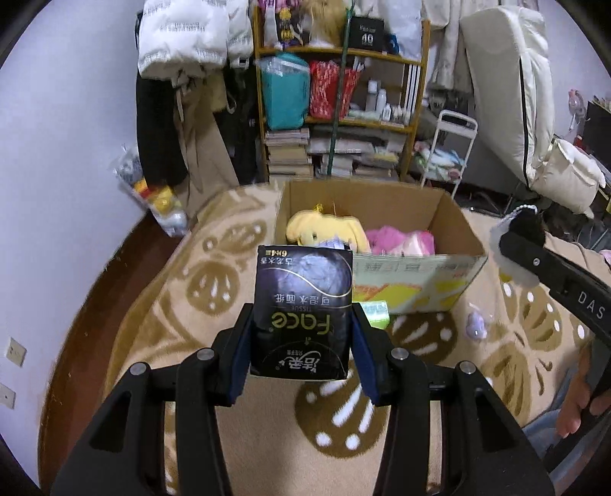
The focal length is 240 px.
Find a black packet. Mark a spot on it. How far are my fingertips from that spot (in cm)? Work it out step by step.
Where the fingertips would meet: pixel (301, 310), depth: about 13.1 cm
Black packet: pixel (300, 338), depth: about 9.9 cm
Ahead = object depth - fingertip depth = 9.9 - 13.1 = -3.2 cm
Right of the fingertips: about -0.1 cm
Down from the fingertips: about 0.5 cm
Straight-line distance = sqrt(ahead^2 + right^2 + down^2) = sqrt((-3.2)^2 + (-0.1)^2 + 0.5^2) = 3.2 cm
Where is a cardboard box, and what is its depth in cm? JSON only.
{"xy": [412, 285], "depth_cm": 23.5}
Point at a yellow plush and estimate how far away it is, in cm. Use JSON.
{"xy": [308, 228], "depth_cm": 31.3}
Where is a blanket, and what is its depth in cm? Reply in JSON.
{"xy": [291, 438], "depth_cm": 18.8}
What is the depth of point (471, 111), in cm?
83.7
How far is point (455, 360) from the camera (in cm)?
23.6
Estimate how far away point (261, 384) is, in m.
0.231
